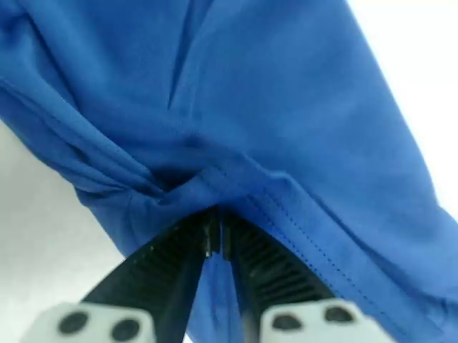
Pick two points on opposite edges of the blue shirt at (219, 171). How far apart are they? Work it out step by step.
True span ≈ 15.0 cm
Opposite edges: (56, 171), (427, 171)
Apparent span = 427 − 56 = 371 px
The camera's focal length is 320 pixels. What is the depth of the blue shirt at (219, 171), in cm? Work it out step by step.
Depth = focal length × true span ÷ apparent span = 320 × 15.0 ÷ 371 = 12.9 cm
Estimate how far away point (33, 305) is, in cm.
13.3
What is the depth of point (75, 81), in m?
0.12
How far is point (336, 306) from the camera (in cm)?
7.7
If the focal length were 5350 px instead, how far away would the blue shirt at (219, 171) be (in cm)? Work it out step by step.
Depth = focal length × true span ÷ apparent span = 5350 × 15.0 ÷ 371 = 216.3 cm
